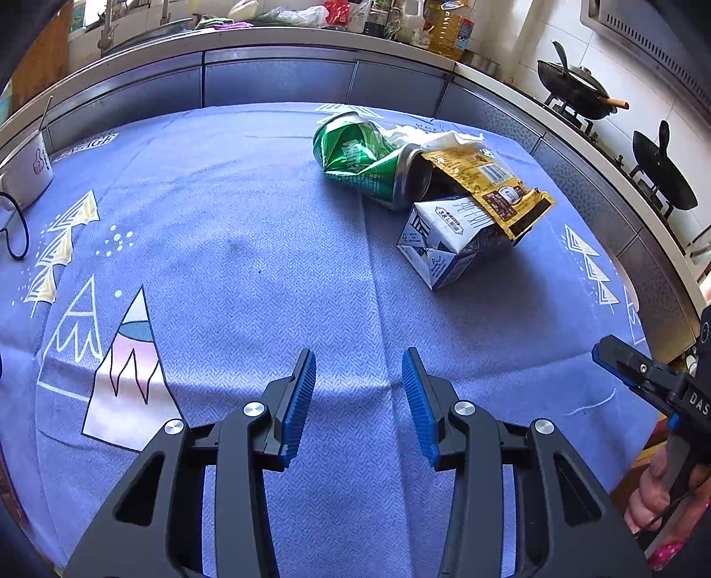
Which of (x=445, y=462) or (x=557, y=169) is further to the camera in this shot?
(x=557, y=169)

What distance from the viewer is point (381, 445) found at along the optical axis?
5.07 inches

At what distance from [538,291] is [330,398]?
211mm

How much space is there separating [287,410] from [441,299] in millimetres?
137

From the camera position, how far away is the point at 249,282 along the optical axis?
16.1 centimetres

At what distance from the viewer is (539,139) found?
0.554 meters

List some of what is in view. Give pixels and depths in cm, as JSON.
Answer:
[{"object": "blue tablecloth", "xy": [213, 249], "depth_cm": 16.8}, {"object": "milk carton", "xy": [437, 242], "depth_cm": 16.4}, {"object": "white tissue", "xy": [437, 135], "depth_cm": 19.5}, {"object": "yellow snack wrapper", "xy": [493, 186], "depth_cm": 18.5}, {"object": "crushed green can", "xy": [364, 162], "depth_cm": 20.3}]

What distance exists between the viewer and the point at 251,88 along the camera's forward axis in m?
0.456

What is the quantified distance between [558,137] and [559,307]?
2.034 feet

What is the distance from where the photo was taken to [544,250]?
0.257 metres

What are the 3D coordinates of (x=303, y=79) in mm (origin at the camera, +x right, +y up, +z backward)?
(-131, 512, -505)

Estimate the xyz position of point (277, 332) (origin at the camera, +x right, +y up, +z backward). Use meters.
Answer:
(-0.046, -0.023, -0.150)

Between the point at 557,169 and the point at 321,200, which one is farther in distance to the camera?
the point at 557,169

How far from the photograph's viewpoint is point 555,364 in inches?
7.09

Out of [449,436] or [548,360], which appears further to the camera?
[548,360]

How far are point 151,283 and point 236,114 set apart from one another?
0.285 metres

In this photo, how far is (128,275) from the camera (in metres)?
0.142

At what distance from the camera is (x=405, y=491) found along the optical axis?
11.7cm
